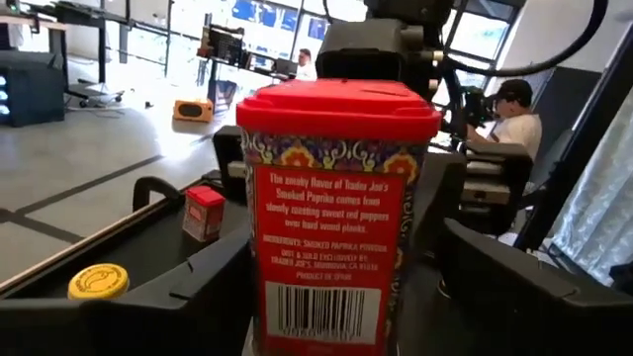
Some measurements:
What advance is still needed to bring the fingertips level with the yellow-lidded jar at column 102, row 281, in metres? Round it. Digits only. 0.18
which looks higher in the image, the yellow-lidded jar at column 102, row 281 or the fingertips the fingertips
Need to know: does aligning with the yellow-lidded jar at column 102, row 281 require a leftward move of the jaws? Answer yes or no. yes
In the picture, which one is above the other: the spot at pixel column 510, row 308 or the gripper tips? the gripper tips
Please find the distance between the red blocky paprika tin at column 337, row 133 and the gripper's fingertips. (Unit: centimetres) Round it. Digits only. 5
